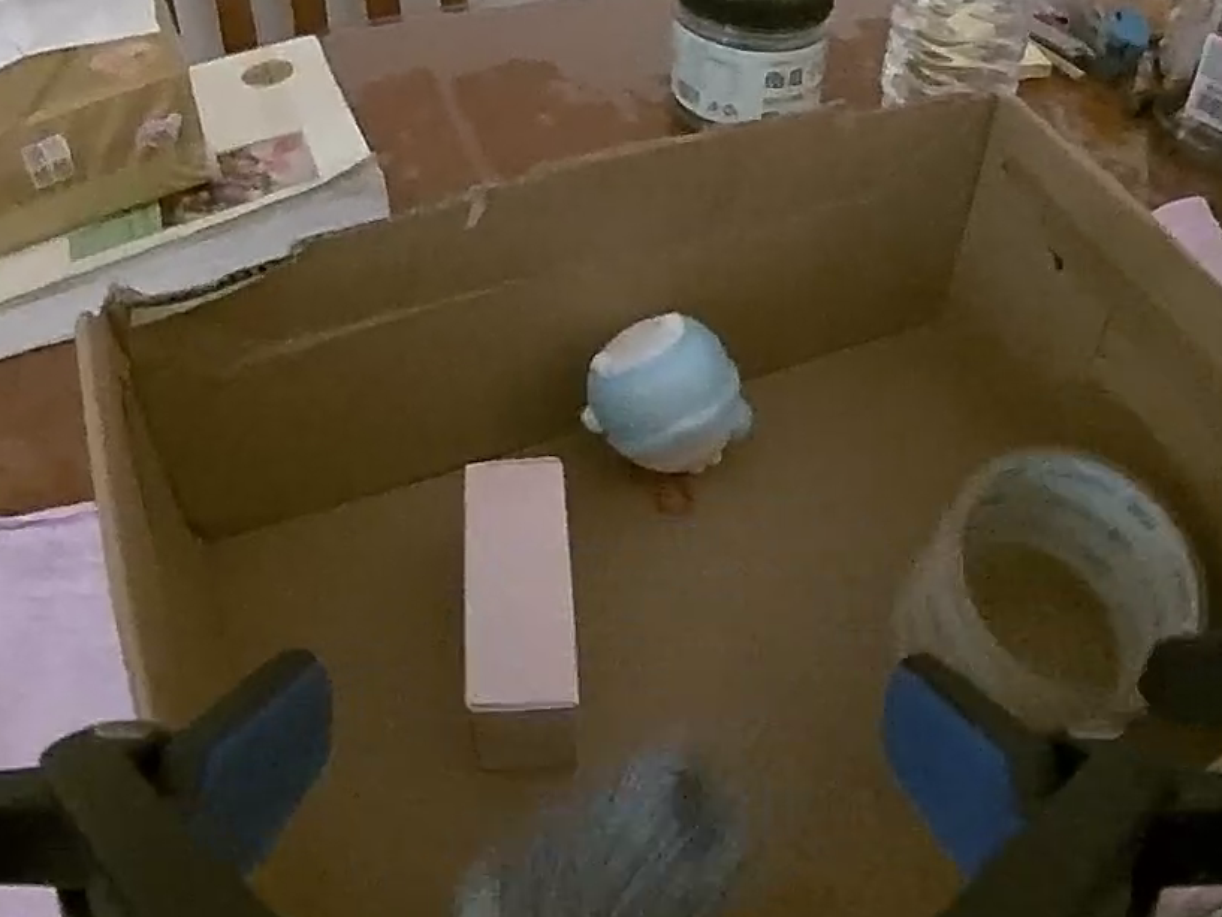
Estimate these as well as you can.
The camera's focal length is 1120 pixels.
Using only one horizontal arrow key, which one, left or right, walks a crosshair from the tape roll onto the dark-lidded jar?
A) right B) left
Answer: B
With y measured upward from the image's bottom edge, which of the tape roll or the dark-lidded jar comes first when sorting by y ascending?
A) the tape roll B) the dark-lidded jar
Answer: A
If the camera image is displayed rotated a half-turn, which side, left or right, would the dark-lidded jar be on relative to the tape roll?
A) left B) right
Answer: B
